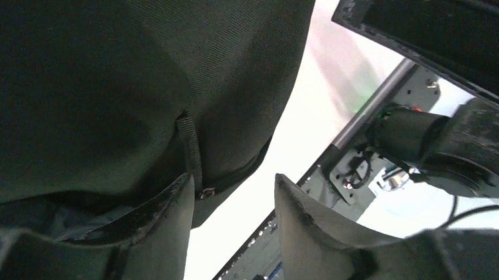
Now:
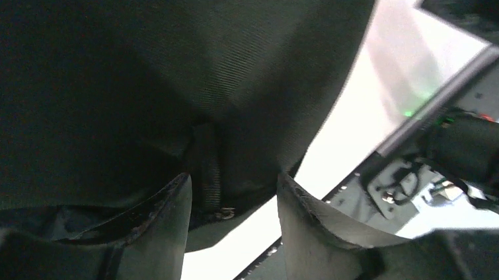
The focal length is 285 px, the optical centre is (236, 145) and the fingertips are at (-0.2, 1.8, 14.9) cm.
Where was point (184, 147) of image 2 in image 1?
[168, 137]
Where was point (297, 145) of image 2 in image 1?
[263, 131]
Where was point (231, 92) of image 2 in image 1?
[205, 91]
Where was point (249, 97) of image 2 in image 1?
[220, 94]
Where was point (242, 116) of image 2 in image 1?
[216, 110]
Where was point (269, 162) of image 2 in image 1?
[242, 146]
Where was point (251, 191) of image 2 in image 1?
[229, 172]
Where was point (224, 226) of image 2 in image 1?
[208, 203]
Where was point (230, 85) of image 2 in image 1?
[205, 85]
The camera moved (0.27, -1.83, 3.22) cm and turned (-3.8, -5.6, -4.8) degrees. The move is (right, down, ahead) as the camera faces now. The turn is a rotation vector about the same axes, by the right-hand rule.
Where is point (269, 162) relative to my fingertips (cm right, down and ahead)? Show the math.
In image 1: (242, 146)
Lens distortion: small
Corrected for the turn = (242, 146) rotated by (3.8, 5.6, 4.8) degrees = (271, 129)
Shift in y = 129 - 162 = -33 px
Pixels from centre = 129 - 145 = -16 px
Depth = (focal length × move down - pixels from centre × move ahead) / shift = (285 × (-1.83) - (-16) × 3.22) / (-33) = (-521.55 - (-51.52)) / (-33) = -470.03 / (-33) = 14.2 cm
Right of the camera = (x - centre x) × depth / focal length = (269 - 236) × 14.2 / 285 = 1.6 cm
Down from the camera = (y - centre y) × depth / focal length = (162 - 145) × 14.2 / 285 = 0.8 cm
Offset = (right, down, depth) - fingertips = (1.6, 0.8, 14.2) - (-0.2, 1.8, 14.9) = (1.8, -1.0, -0.7) cm
Between the fingers? maybe
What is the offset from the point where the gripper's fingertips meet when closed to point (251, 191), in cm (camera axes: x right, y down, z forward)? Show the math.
In image 1: (229, 172)
Lens distortion: small
Corrected for the turn = (229, 172) rotated by (3.8, 5.6, 4.8) degrees = (255, 154)
Shift in y = 154 - 191 = -37 px
Pixels from centre = 154 - 145 = 9 px
Depth = (focal length × move down - pixels from centre × move ahead) / shift = (285 × (-1.83) - 9 × 3.22) / (-37) = (-521.55 - 28.98) / (-37) = -550.53 / (-37) = 14.9 cm
Right of the camera = (x - centre x) × depth / focal length = (251 - 236) × 14.9 / 285 = 0.8 cm
Down from the camera = (y - centre y) × depth / focal length = (191 - 145) × 14.9 / 285 = 2.4 cm
Offset = (right, down, depth) - fingertips = (0.8, 2.4, 14.9) - (-0.2, 1.8, 14.9) = (1.0, 0.6, 0.0) cm
Between the fingers? yes
